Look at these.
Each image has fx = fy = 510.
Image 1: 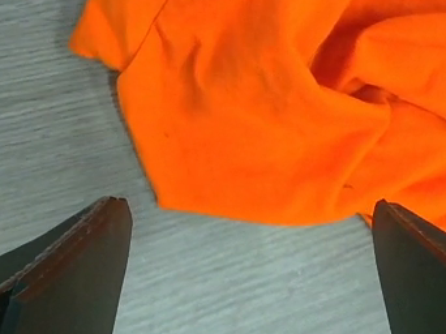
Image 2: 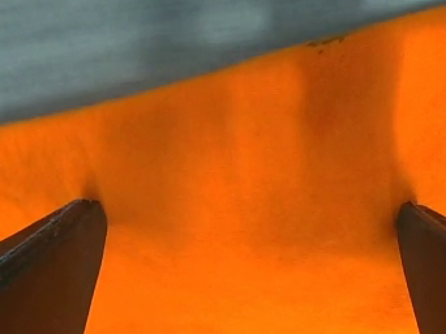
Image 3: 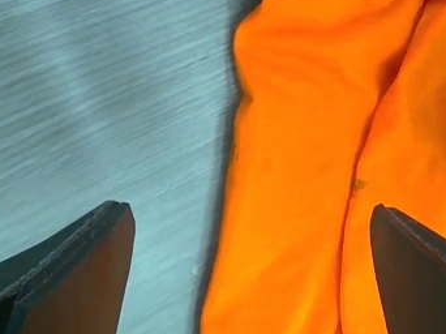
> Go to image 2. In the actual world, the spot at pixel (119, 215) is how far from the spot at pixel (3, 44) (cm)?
approx. 5.9 centimeters
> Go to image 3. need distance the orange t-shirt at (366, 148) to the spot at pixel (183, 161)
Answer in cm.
approx. 10.8 centimeters
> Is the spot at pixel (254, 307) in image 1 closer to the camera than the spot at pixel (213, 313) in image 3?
yes
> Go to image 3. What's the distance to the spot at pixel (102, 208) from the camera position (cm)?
approx. 13.8 centimeters
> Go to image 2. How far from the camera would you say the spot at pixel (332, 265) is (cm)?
approx. 15.3 centimeters
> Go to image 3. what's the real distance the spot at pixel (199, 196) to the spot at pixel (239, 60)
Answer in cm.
approx. 7.3 centimeters
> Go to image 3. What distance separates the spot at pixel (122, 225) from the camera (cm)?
approx. 14.3 centimeters
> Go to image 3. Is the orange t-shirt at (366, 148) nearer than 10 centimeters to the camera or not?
no
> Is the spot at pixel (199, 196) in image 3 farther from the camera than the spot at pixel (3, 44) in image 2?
yes
